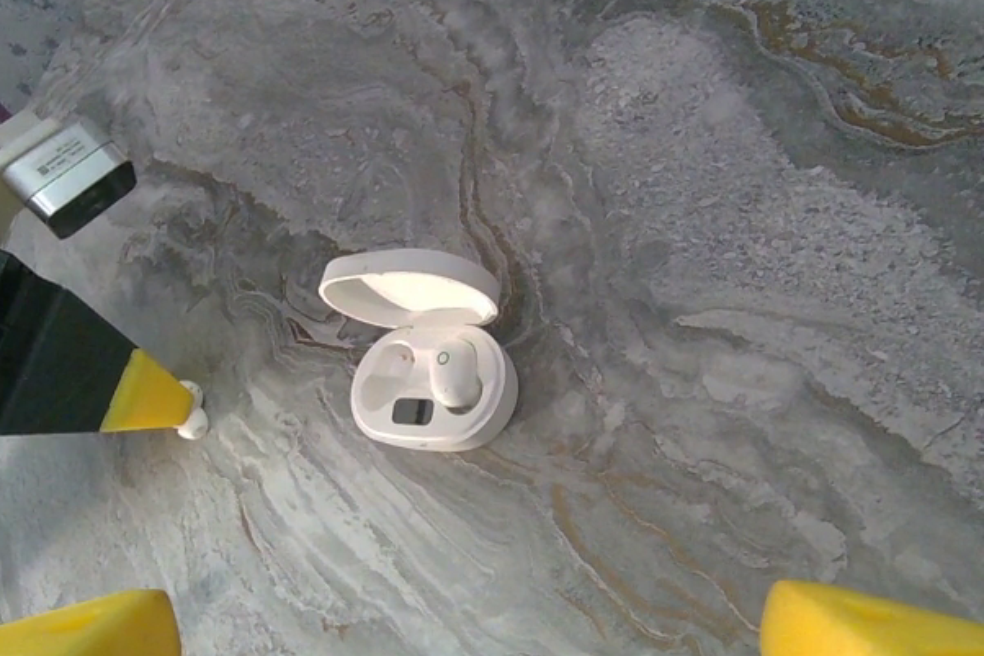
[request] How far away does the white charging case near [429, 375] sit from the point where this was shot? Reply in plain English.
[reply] Roughly 0.200 m from the viewpoint.
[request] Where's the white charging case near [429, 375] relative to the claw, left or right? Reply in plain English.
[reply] Left!
